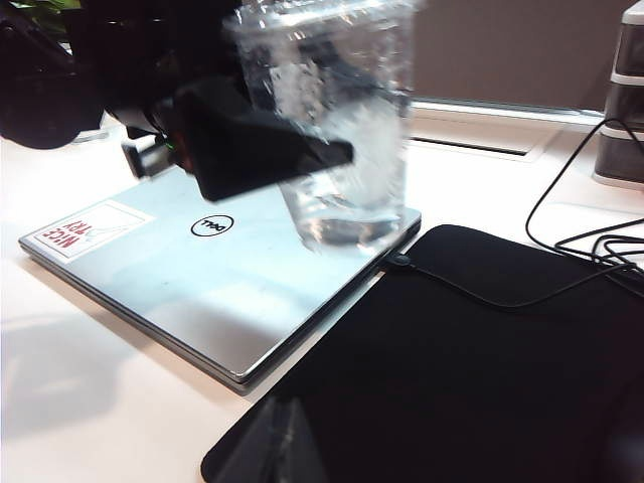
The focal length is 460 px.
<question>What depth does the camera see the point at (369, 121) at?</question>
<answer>About 21.9 centimeters</answer>
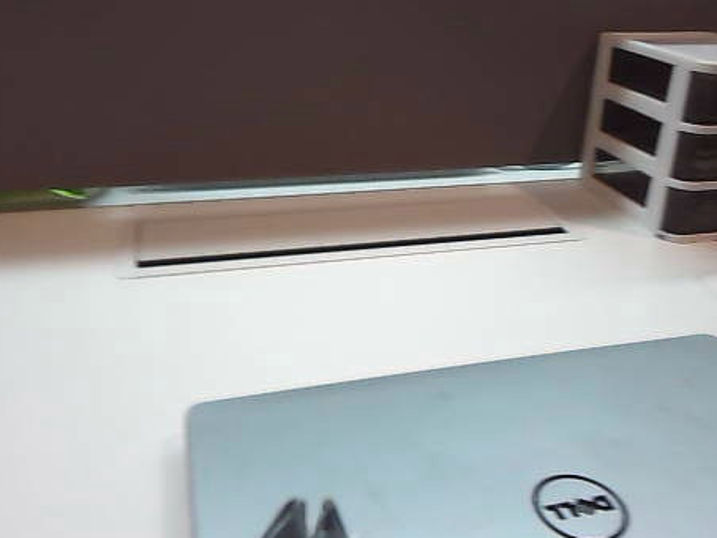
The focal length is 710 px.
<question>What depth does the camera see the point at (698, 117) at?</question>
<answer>About 58.2 centimeters</answer>
